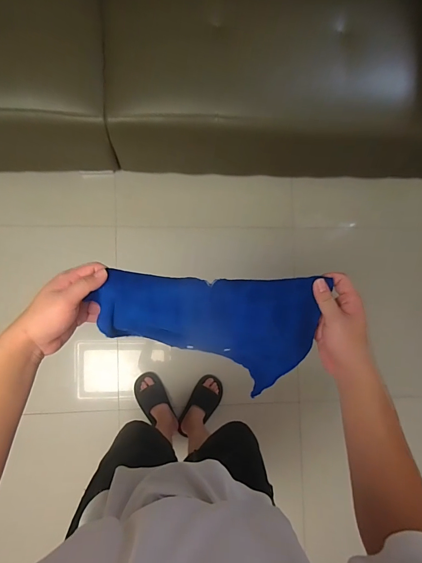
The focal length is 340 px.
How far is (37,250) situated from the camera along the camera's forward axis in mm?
1493

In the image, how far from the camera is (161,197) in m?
1.692

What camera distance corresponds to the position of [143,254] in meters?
1.542

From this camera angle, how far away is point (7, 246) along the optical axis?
1.478m

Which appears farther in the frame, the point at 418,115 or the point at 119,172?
the point at 119,172

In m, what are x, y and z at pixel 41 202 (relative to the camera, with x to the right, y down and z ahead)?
(-0.764, -0.344, 1.586)

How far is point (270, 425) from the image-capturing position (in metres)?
1.445

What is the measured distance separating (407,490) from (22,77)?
164.9 cm

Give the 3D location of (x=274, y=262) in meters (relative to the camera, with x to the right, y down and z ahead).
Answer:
(0.295, -0.077, 1.587)

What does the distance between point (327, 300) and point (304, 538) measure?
137.6 cm

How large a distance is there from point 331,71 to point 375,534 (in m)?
1.541

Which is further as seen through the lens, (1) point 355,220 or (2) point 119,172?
(1) point 355,220

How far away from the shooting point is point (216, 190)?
1.737 meters

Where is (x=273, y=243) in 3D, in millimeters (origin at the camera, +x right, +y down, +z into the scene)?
(281, -162, 1569)

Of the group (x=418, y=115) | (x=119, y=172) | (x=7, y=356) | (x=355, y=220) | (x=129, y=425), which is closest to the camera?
(x=7, y=356)

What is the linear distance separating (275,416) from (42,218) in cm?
138.6

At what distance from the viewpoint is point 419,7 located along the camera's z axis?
4.076 ft

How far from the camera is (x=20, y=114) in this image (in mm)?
1187

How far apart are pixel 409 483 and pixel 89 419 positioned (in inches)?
50.69

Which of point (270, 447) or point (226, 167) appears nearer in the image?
point (270, 447)

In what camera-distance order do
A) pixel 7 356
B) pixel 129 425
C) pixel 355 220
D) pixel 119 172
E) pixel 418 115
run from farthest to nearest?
pixel 355 220 → pixel 119 172 → pixel 418 115 → pixel 129 425 → pixel 7 356

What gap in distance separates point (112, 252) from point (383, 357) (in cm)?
164.2

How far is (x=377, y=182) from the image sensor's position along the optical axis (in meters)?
1.974
